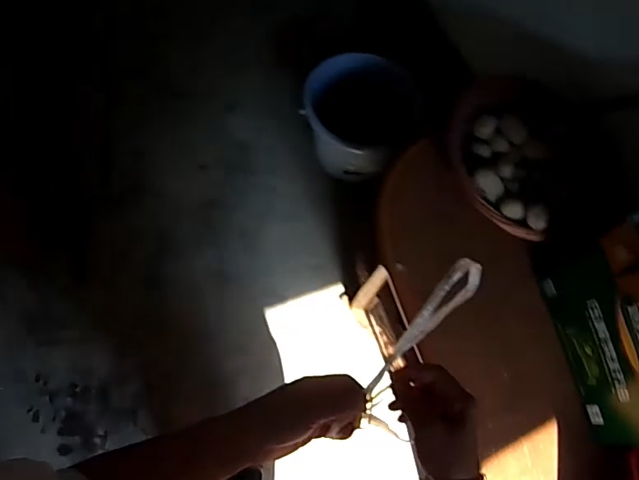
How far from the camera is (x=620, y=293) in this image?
66.5cm

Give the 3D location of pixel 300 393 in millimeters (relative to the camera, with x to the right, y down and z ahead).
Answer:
(-16, 135, 431)

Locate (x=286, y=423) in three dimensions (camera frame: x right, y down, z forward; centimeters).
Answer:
(-2.8, 16.2, 42.6)

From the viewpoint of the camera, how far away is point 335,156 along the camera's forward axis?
133.4 centimetres

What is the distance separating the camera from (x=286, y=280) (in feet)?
4.577

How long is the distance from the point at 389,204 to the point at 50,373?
1.019 metres

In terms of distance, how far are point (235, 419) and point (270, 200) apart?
1.068 meters

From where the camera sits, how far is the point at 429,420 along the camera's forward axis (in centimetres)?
40.5

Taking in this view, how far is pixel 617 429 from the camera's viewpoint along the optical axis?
72.7 cm

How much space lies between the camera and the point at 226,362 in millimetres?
1306

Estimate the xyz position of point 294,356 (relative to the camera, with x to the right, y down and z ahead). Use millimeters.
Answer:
(-66, 313, 1333)

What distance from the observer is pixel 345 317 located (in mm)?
1343

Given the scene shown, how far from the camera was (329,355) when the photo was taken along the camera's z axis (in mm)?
1322

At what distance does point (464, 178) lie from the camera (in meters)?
0.904

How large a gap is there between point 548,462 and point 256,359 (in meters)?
0.799

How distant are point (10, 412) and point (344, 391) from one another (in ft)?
3.960
